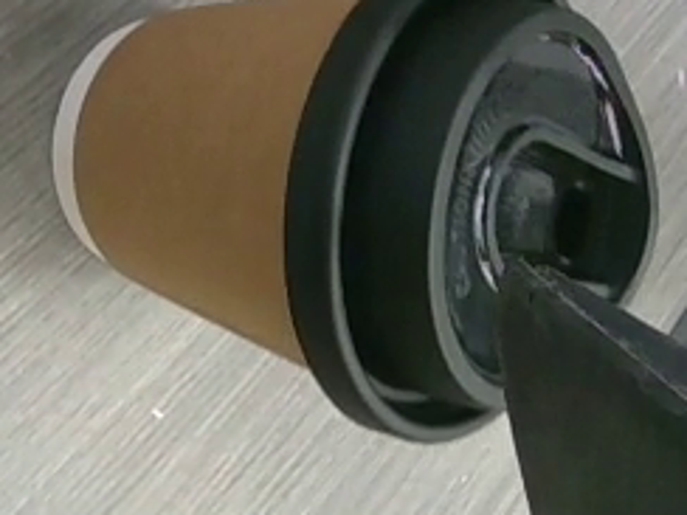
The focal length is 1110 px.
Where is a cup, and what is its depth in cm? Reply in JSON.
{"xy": [328, 167], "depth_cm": 16.8}
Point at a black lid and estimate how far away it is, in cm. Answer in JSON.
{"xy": [471, 133], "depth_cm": 17.5}
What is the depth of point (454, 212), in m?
0.174
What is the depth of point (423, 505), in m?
0.358
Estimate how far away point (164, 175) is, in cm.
20.5
